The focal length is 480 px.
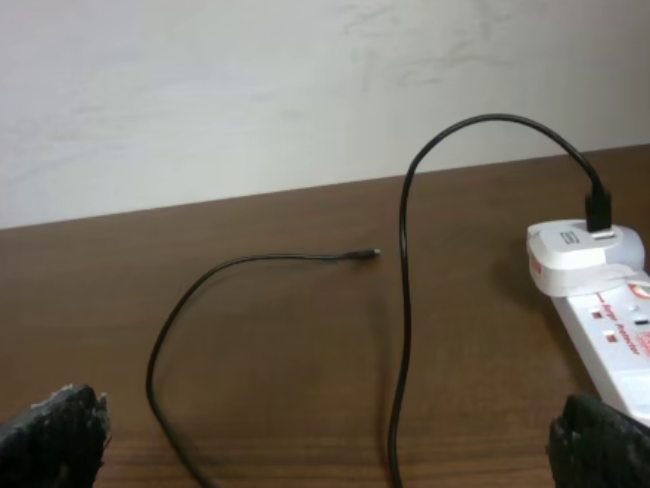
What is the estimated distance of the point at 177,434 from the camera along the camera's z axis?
31.8 cm

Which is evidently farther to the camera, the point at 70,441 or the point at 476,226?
the point at 476,226

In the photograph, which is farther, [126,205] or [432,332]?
[126,205]

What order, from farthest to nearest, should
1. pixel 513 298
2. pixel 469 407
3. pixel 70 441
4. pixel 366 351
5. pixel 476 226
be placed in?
pixel 476 226 > pixel 513 298 > pixel 366 351 > pixel 469 407 > pixel 70 441

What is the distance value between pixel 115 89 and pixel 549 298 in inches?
20.96

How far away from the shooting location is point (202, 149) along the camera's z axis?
0.614 metres

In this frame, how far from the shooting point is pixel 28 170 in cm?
64.3

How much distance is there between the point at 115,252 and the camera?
568 millimetres

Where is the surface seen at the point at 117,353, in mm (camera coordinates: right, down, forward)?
(-174, 91, 404)

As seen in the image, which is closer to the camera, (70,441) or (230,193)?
(70,441)

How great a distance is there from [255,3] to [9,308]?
0.417 metres

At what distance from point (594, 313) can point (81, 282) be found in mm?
486

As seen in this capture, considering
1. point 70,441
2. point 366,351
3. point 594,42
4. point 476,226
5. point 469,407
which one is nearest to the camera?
point 70,441

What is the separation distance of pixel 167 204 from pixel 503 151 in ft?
1.472

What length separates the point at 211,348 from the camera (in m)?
0.389

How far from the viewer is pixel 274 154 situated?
612 mm

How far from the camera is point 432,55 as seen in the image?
1.781 ft

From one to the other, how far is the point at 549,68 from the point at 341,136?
254 millimetres

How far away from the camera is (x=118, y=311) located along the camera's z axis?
0.457 m

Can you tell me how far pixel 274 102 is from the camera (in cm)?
58.0

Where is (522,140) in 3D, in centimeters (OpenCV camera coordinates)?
(24.7, -12.9, 59.0)

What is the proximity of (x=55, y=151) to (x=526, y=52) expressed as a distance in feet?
1.963

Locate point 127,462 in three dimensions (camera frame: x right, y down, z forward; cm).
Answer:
(-12.5, 13.8, 30.5)
